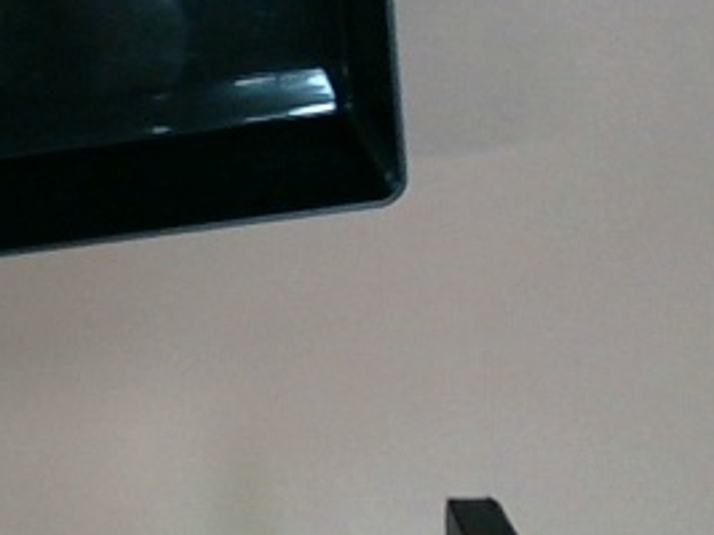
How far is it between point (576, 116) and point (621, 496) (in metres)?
0.27

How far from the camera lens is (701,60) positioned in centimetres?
57.5

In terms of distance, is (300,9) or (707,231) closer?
(300,9)

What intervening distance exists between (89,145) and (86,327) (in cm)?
11.9

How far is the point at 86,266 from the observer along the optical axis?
1.905 ft

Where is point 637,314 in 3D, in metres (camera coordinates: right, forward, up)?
(0.163, 0.647, -0.025)

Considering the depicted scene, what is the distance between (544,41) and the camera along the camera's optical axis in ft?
1.83

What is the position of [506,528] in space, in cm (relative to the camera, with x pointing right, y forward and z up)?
(1.9, 14.6, -3.4)

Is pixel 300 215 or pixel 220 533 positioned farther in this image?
pixel 220 533

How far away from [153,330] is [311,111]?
0.16m

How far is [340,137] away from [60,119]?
14.9cm

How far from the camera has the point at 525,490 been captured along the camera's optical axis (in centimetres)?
69.9

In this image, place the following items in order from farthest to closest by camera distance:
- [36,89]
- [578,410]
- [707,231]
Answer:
[578,410], [707,231], [36,89]

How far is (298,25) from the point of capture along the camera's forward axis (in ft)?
1.74

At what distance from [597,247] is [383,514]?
220 mm

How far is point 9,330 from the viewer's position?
23.36 inches

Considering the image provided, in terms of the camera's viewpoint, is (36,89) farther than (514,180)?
No

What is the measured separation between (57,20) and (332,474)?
1.091 feet

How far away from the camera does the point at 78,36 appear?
20.22 inches

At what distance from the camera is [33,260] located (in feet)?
1.88

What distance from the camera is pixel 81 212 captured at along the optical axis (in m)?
0.48

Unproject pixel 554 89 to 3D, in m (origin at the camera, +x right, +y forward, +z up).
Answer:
(0.105, 0.571, 0.097)

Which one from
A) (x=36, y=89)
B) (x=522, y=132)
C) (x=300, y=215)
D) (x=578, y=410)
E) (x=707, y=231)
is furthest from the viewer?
(x=578, y=410)
